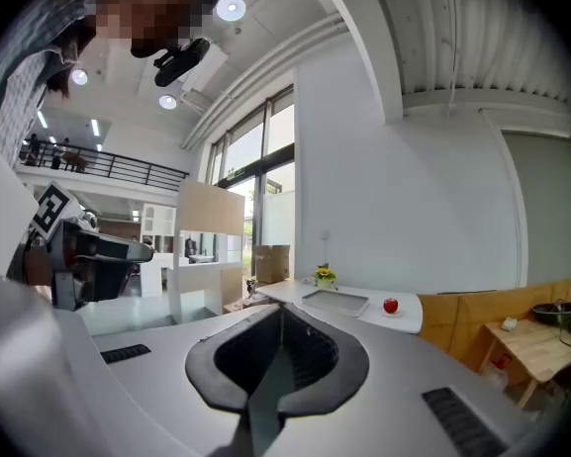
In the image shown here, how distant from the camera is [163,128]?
393.9 centimetres

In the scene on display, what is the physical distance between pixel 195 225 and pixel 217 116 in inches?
159.35

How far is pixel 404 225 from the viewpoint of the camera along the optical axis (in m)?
1.10

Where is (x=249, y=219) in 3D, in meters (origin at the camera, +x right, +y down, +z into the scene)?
(-0.705, -0.189, 2.906)

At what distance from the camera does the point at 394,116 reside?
1110 mm

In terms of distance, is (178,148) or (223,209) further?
(178,148)

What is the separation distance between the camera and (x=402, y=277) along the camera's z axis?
105.6 cm

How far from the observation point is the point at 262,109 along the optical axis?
3214 millimetres

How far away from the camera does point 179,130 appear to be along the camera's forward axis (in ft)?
14.49

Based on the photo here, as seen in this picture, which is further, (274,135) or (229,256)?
(274,135)

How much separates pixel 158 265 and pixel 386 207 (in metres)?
3.84

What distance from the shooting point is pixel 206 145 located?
4537 mm

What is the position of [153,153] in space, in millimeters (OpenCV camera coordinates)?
(-4503, -2623, 3816)

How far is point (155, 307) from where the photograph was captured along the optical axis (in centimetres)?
183.3

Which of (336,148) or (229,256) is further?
(229,256)

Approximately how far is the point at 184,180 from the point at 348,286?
2.27 meters

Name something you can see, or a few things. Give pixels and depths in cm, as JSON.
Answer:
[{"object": "small round red apple", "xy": [390, 306], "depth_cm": 63.0}]

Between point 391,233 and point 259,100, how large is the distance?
13.503ft
